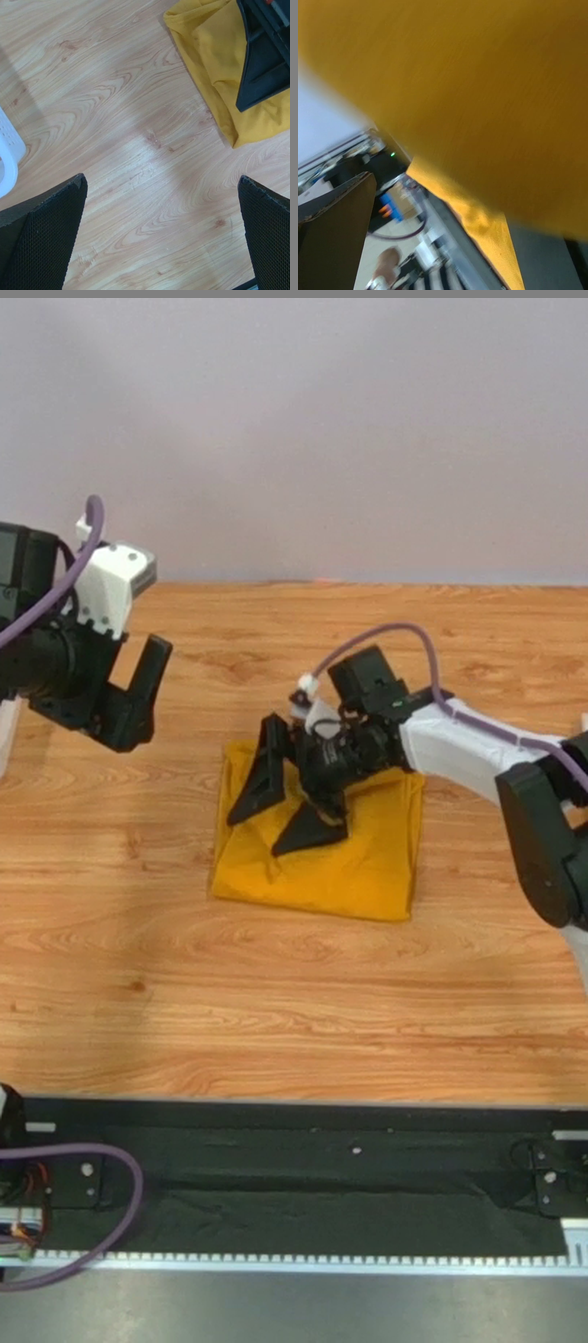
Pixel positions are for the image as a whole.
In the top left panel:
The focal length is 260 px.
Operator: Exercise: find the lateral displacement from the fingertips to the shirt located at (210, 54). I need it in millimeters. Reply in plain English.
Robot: For the fingers to line up with the shirt located at (210, 54), the hand should shift 65 millimeters right.
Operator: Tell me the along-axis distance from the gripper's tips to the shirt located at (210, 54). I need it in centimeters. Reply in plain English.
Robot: The fingertips would draw even with the shirt located at (210, 54) after a forward move of 25.1 centimeters.
